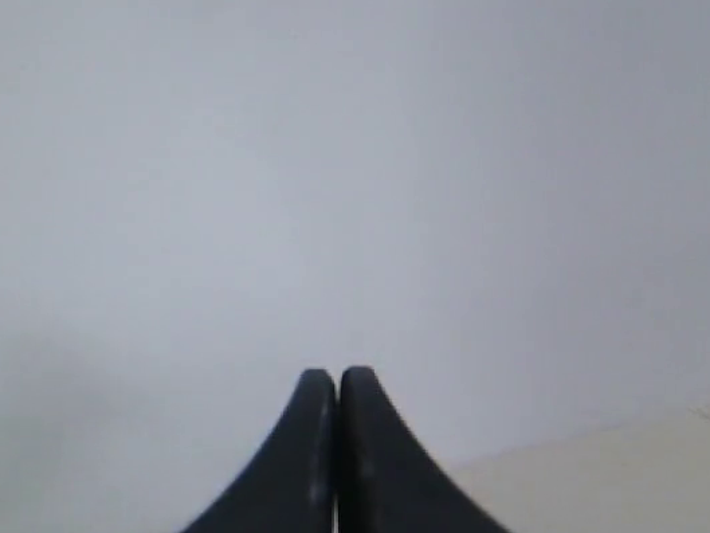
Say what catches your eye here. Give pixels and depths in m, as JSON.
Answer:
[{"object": "white wall", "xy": [317, 144], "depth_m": 0.621}]

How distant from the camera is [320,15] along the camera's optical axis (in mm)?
590

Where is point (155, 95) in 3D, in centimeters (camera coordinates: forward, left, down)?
(59.6, 18.3, -15.6)

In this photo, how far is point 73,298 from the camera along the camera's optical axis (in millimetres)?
640

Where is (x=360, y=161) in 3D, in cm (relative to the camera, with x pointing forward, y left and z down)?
(62.8, -0.5, -10.0)

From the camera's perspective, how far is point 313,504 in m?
0.077

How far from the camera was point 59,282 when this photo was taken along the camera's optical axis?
0.636 metres

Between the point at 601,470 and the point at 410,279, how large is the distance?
0.246 m

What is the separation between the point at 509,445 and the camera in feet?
2.318

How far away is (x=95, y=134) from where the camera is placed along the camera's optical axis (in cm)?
60.3

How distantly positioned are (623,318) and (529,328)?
9.6 cm

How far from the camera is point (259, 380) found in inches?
26.49

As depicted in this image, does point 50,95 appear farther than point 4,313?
No

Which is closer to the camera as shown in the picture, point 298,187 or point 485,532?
point 485,532

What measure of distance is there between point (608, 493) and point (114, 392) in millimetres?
469

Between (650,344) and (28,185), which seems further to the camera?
(650,344)

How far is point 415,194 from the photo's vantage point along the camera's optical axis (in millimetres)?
640

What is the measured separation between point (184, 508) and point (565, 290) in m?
0.449
